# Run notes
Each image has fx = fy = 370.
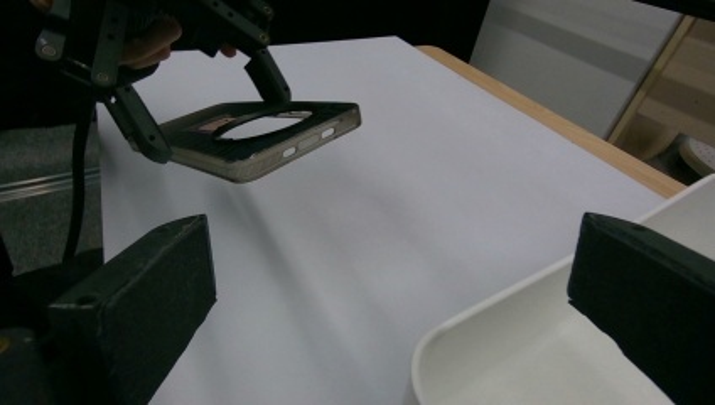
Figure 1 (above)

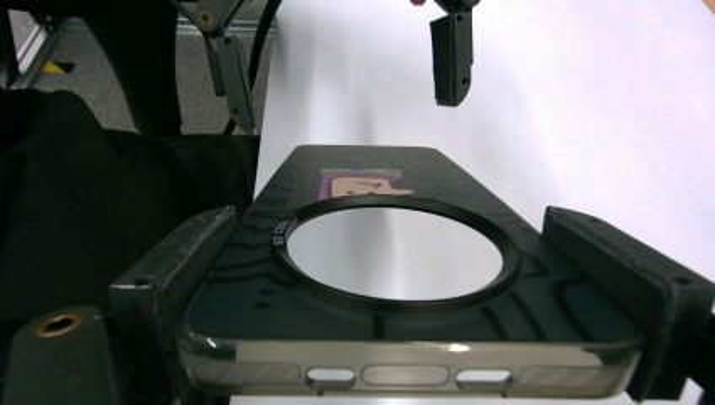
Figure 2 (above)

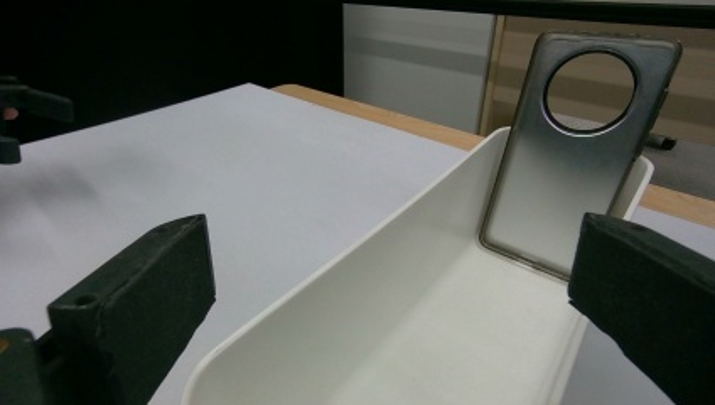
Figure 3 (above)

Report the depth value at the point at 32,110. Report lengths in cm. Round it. 38
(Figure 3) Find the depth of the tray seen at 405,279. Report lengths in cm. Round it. 22
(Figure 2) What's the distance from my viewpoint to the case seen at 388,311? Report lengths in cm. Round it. 6
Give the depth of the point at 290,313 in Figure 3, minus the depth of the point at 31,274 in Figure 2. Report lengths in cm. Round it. -5
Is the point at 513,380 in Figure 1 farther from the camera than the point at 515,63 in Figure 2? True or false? false
